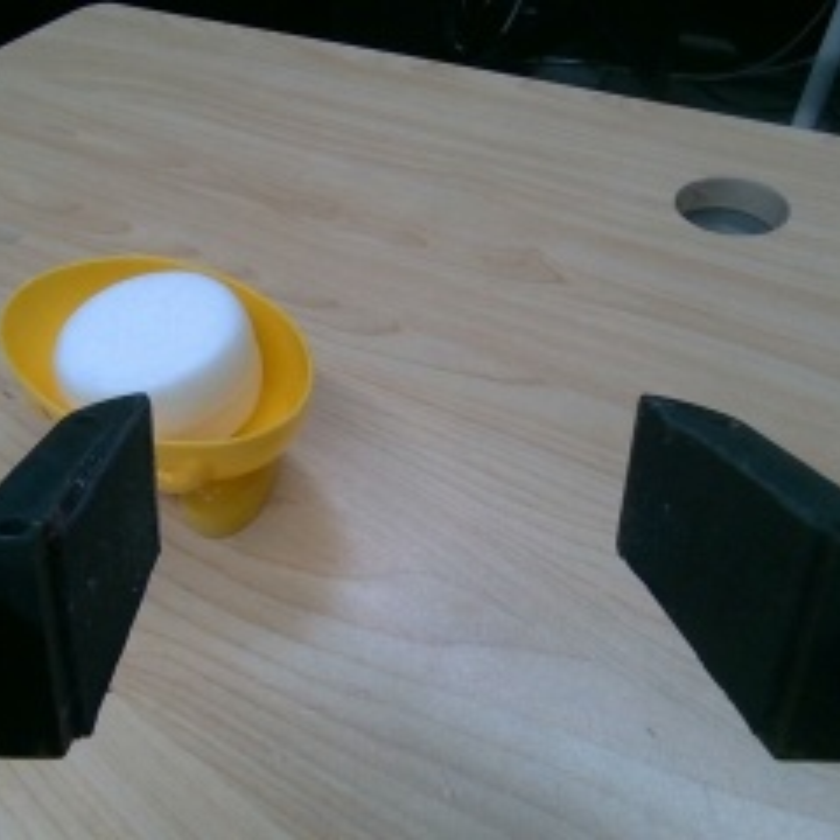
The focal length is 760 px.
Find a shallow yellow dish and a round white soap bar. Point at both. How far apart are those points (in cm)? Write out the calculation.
Shallow yellow dish: pixel (218, 474), depth ≈ 23.0 cm
Round white soap bar: pixel (155, 341), depth ≈ 23.7 cm
Difference across the image ≈ 4.6 cm
Depth difference = 23.7 − 23.0 = 0.7 cm
Straight-line distance = √(difference across the image² + depth difference²) = √(4.6² + 0.7²) = 4.7 cm
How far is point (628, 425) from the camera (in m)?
0.275
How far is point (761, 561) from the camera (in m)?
0.077
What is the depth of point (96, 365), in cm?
23.3
